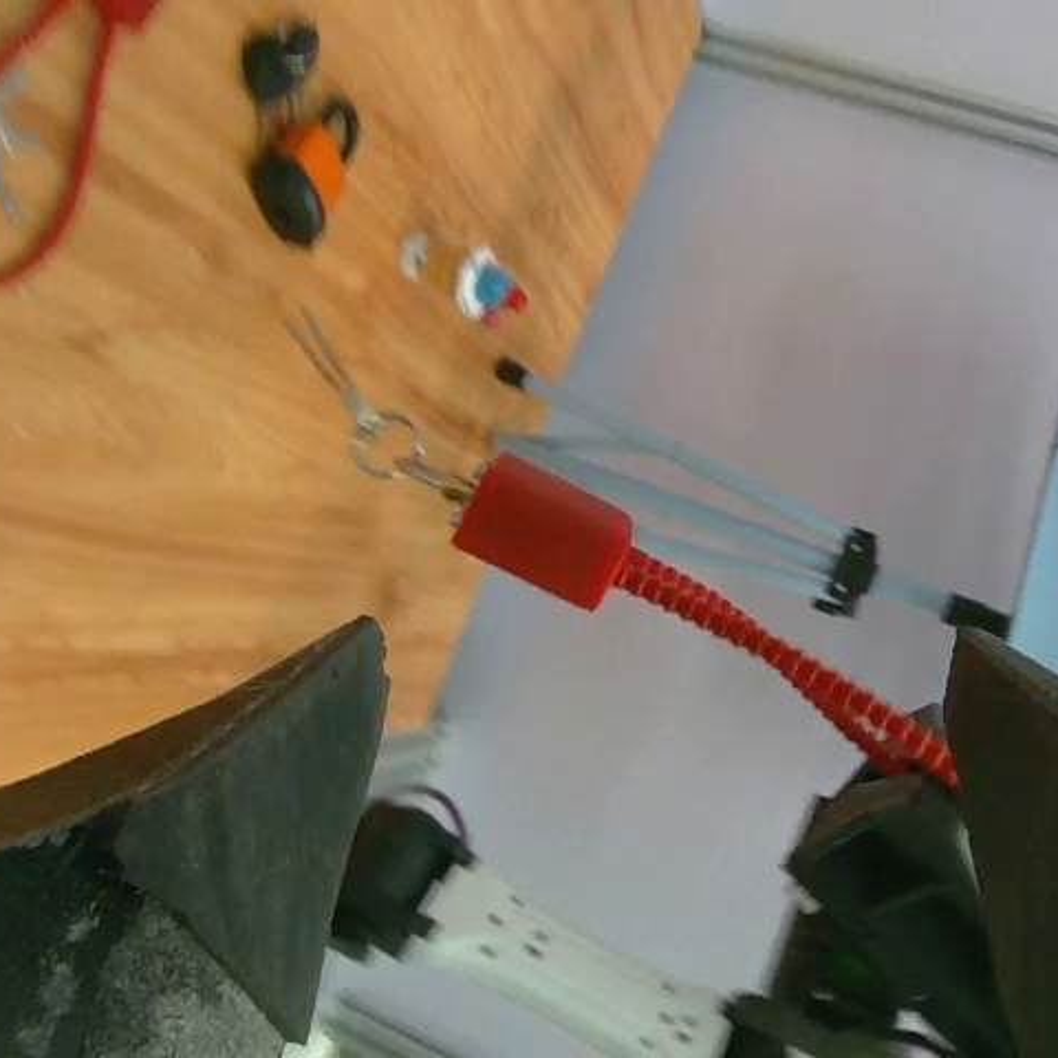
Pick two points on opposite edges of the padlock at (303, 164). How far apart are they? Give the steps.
Physical span: about 3.8 cm
Edges: (270, 147), (345, 185)
Span in pixels = sqrt((345 - 270)^2 + (185 - 147)^2) = 84 px
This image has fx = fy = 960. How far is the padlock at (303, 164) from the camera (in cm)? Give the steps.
Depth = focal length * physical span / span in pixels = 960 * 3.8 / 84 = 43.4 cm
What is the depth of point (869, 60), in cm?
91.6
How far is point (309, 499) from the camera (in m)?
0.57
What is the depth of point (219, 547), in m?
0.51
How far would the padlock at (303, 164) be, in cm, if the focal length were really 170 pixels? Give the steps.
Depth = focal length * physical span / span in pixels = 170 * 3.8 / 84 = 7.7 cm
